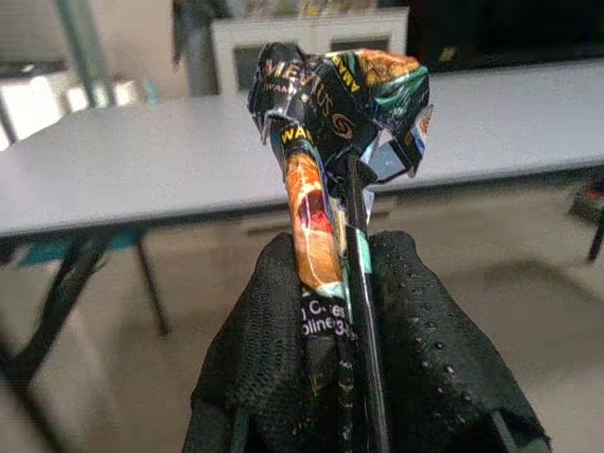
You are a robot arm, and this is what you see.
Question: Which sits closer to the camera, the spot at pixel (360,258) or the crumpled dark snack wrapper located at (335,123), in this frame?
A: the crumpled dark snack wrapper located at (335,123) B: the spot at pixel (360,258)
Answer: B

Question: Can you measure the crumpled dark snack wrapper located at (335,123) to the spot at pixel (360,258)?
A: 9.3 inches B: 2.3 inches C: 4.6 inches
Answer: B

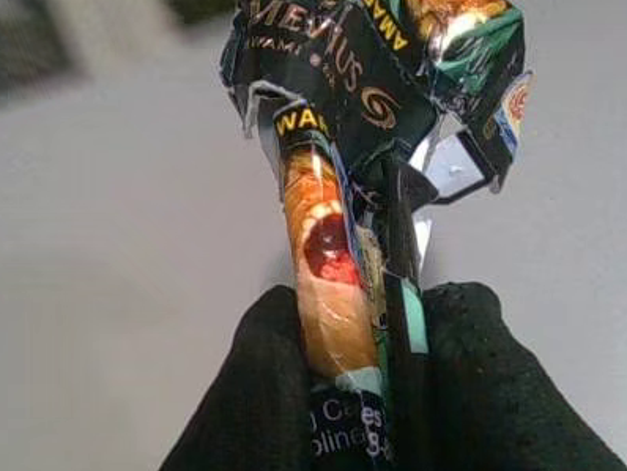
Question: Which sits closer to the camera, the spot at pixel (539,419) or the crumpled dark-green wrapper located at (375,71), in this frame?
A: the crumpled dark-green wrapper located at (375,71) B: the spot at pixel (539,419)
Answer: B

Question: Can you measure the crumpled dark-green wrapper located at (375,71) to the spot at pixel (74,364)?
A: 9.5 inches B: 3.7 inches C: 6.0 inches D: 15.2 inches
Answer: C

